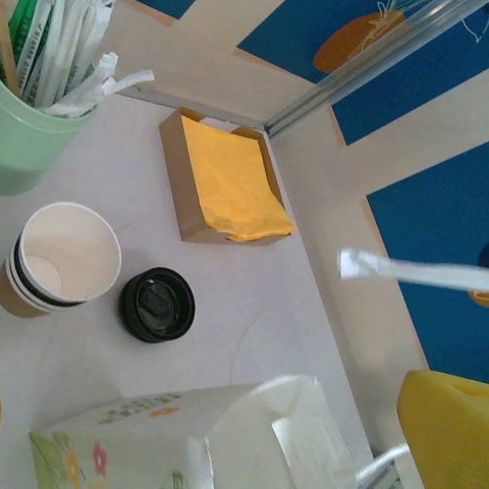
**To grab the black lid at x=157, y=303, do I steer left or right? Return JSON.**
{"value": "left"}

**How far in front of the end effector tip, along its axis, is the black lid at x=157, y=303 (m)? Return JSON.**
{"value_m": 0.345}

